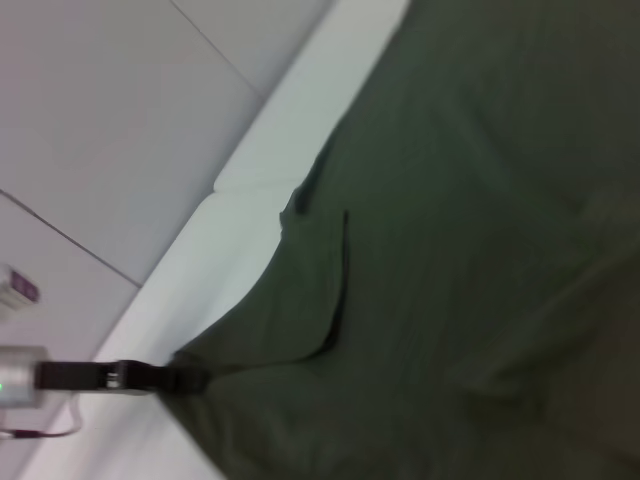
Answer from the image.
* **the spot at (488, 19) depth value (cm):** 70
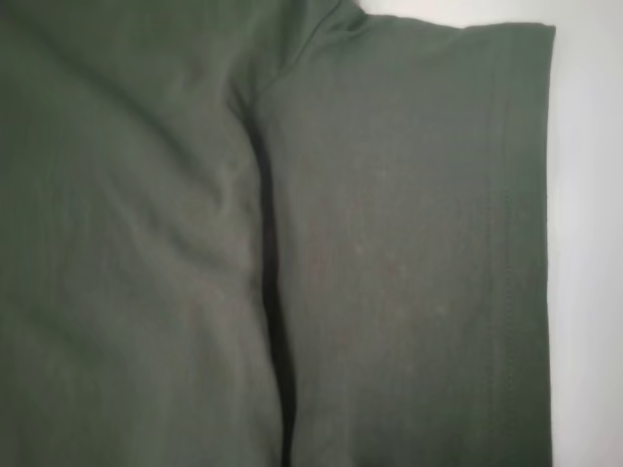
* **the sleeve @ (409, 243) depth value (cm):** 22
